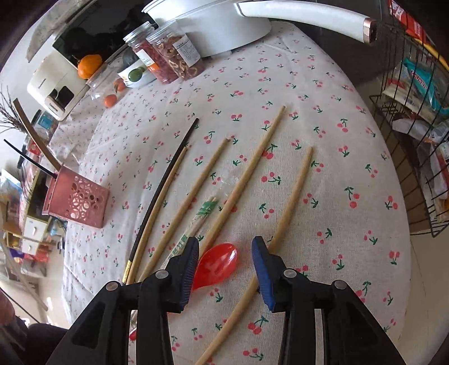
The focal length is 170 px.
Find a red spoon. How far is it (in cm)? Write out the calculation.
Location: (217, 264)
Edges: (202, 255), (223, 280)
Apparent span = √((223 − 202)² + (280 − 255)²) = 33 px
Real span ≈ 2.6 cm
Depth = focal length × real span / apparent span = 170 × 2.6 / 33 = 13.4 cm
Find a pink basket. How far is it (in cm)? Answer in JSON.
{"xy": [83, 200], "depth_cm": 19.2}
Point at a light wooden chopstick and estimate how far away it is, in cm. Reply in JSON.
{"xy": [251, 288], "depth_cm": 12.0}
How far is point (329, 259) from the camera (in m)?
0.107
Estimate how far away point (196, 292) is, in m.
0.137
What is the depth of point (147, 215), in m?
0.184
